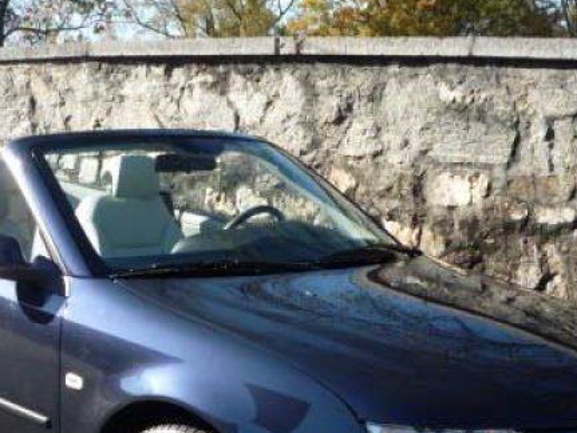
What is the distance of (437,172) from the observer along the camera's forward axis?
241 inches

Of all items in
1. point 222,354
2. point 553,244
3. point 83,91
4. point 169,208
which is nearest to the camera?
point 222,354

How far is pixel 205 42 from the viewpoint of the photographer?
23.5ft

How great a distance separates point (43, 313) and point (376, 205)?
321 centimetres

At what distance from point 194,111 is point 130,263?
3.76 m

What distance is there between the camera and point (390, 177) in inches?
249

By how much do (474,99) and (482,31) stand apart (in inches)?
1307

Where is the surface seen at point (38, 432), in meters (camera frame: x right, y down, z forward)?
(-0.79, 0.68, 3.44)

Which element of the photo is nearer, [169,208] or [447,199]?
[169,208]

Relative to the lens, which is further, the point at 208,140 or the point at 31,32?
the point at 31,32

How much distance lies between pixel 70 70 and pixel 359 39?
2.70 m

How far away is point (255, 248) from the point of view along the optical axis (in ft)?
12.6

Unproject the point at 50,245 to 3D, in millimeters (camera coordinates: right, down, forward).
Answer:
(-791, 97, 3634)

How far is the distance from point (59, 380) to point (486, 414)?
1.32 metres

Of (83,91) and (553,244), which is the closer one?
(553,244)

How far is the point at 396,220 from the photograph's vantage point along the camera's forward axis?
20.7ft

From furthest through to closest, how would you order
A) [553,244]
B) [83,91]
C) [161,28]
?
[161,28]
[83,91]
[553,244]

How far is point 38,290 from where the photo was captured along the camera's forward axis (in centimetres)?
353

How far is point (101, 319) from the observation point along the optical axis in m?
3.32

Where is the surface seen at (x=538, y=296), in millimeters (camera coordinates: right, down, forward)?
(898, 290, 4044)

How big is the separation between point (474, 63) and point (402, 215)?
3.02 feet

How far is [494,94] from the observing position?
5.91 metres

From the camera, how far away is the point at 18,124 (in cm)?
858
